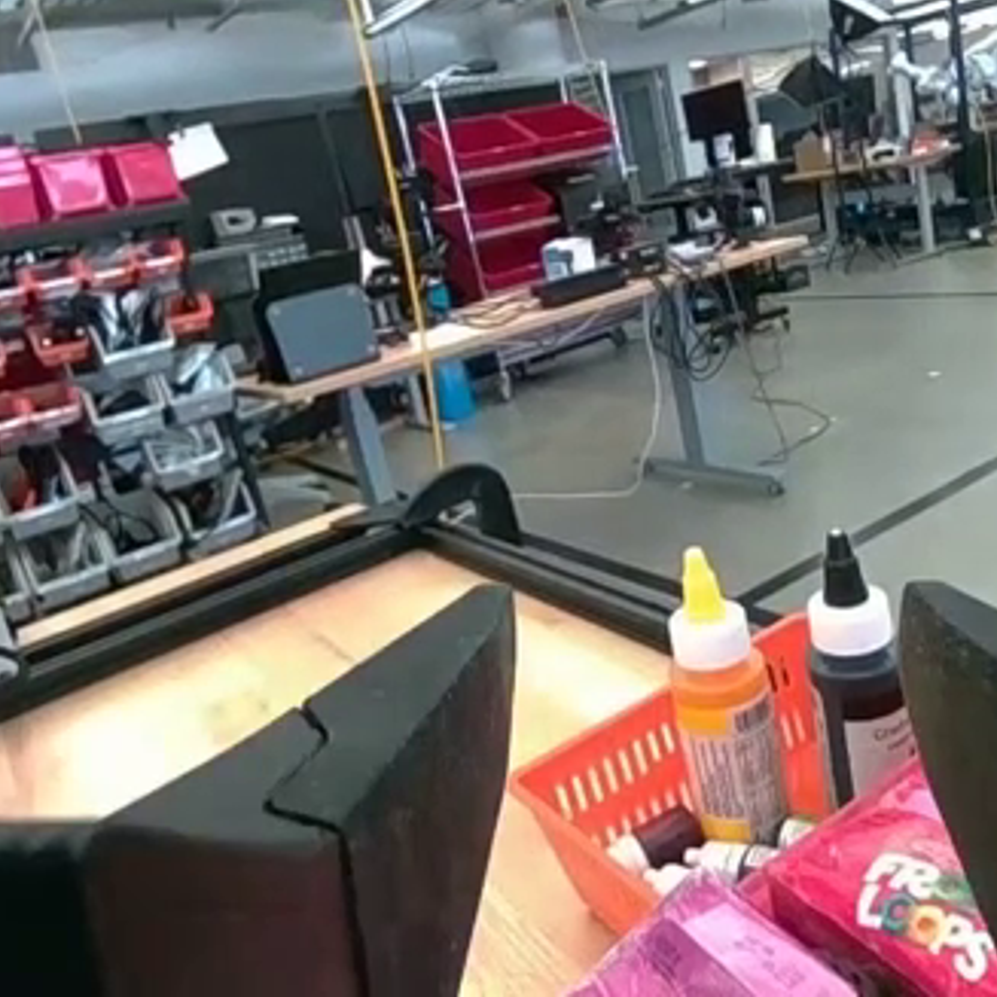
How wide should I open the fingers to get around the bottle at 721,690?

Approximately 3.3 centimetres.

The bottle at 721,690, length end to end?

Approximately 10.6 centimetres.

